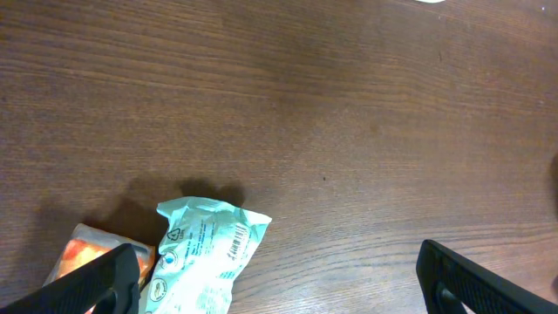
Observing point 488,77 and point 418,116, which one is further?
point 488,77

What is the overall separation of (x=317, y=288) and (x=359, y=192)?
0.10 metres

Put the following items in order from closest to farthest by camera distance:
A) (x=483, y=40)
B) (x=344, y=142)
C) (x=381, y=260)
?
(x=344, y=142) < (x=381, y=260) < (x=483, y=40)

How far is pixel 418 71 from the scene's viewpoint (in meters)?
0.30

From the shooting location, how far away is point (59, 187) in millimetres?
183

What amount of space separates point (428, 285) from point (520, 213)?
0.40 meters

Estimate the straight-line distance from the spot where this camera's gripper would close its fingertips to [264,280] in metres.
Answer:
0.16

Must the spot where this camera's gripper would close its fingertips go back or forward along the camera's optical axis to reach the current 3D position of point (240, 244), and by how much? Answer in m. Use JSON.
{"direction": "forward", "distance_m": 0.105}

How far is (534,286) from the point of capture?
398mm

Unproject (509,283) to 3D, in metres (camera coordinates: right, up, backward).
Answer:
(0.053, -0.029, -0.065)

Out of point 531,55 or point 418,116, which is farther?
point 531,55

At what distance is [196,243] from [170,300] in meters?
0.04

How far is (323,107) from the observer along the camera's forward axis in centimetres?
25.5

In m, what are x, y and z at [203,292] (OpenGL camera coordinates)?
(-0.051, -0.089, -0.186)

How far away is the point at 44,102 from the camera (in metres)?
0.18

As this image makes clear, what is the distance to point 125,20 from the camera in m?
0.19

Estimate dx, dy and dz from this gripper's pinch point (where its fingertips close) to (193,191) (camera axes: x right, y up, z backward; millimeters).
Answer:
(-64, 8, -120)

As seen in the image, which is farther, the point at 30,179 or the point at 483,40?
the point at 483,40

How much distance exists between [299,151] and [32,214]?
0.19 meters

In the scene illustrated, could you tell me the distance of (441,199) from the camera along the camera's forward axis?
319 mm

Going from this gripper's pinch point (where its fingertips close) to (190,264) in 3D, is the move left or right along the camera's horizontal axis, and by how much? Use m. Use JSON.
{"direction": "left", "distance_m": 0.056}

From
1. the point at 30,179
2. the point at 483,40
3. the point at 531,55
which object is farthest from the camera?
the point at 531,55

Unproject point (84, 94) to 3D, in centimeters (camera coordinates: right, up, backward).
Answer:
(-13.0, 4.2, -18.6)

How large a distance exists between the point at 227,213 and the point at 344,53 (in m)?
0.18

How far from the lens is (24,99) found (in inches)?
6.85

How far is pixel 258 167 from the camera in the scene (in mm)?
234

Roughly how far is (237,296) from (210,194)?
89mm
